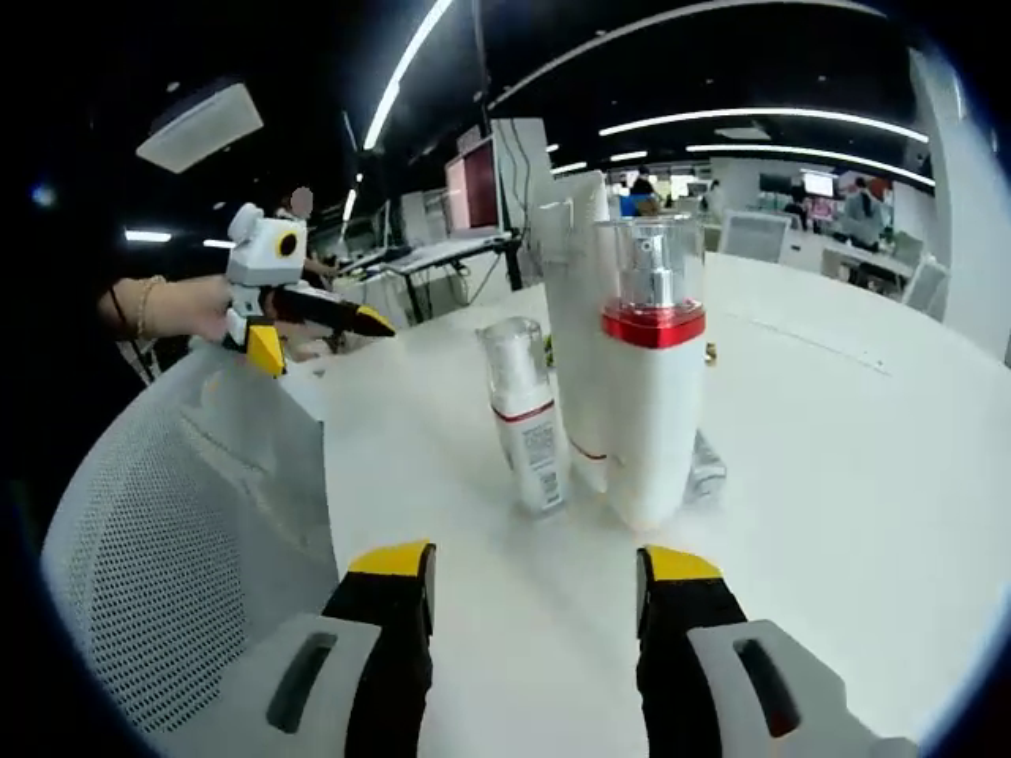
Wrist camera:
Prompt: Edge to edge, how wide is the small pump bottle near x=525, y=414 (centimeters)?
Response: Around 3.2 centimeters.

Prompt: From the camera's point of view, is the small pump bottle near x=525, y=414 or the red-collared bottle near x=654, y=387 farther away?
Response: The small pump bottle.

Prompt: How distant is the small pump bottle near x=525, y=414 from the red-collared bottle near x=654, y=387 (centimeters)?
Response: Around 6.4 centimeters.

